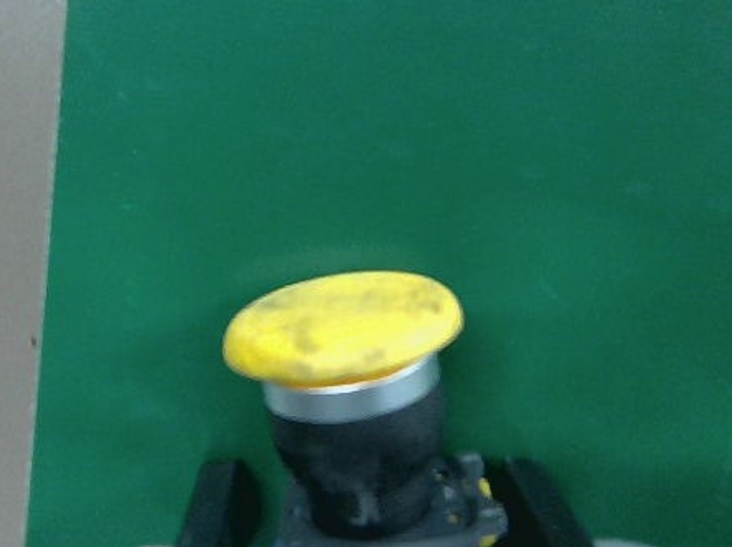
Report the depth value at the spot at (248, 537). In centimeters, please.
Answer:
About 14.9cm.
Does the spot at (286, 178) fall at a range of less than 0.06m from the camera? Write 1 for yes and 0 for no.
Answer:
0
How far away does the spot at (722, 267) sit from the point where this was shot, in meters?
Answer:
About 0.135m.
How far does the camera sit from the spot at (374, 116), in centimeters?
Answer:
About 12.7cm.
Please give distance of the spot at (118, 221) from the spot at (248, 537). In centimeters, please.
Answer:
About 6.5cm.
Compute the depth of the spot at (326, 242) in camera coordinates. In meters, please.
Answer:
About 0.133m.
